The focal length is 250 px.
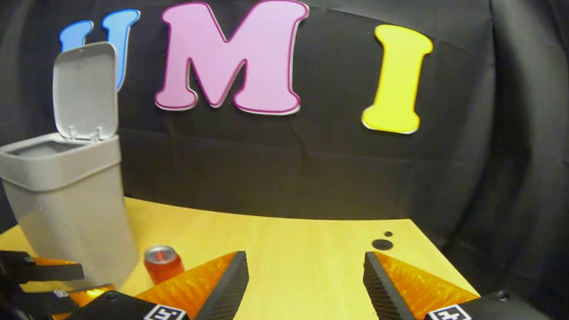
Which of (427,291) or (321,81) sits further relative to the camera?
(321,81)

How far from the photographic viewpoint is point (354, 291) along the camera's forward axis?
39.3 cm

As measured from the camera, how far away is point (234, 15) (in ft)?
1.639

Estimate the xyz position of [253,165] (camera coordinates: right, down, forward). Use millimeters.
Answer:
(-81, 17, 628)

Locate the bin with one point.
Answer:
[68, 195]

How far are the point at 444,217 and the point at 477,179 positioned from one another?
0.206 meters

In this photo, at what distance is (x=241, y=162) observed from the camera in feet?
2.048

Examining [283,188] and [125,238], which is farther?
[283,188]

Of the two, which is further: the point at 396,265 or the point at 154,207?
the point at 154,207

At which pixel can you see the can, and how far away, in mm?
(162, 262), 304 mm

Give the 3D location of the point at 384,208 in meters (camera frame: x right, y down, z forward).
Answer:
(0.305, 0.173, 0.696)

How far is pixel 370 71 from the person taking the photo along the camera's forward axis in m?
0.562

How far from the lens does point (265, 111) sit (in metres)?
0.580

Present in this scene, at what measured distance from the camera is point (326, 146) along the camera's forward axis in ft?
2.032

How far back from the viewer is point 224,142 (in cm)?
60.4

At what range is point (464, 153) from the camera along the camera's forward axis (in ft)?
2.157

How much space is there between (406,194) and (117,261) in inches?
30.42

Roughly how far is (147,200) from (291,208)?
442mm

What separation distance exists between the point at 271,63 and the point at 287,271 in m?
0.530
